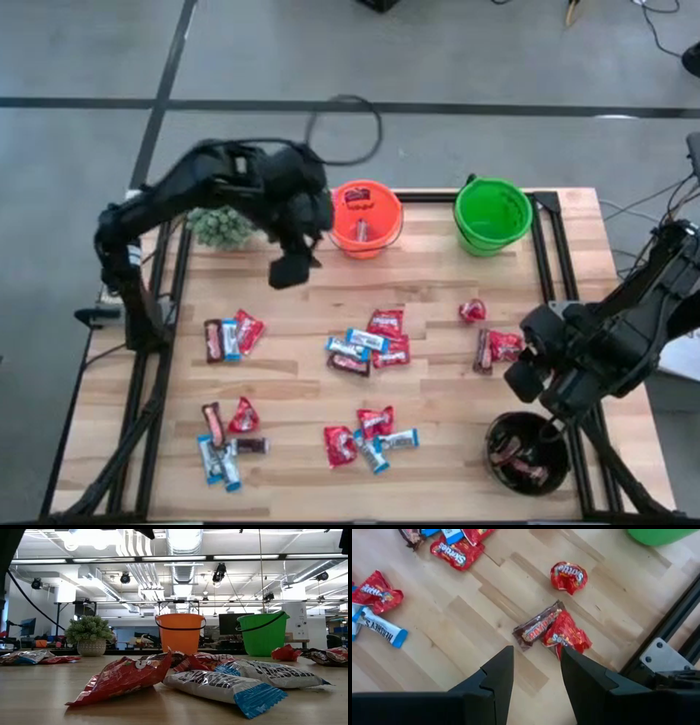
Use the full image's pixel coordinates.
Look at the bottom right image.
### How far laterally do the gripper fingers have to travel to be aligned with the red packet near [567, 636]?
0.056 m to the right.

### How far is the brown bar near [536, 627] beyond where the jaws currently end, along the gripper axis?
0.173 m.

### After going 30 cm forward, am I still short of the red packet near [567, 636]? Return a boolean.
false

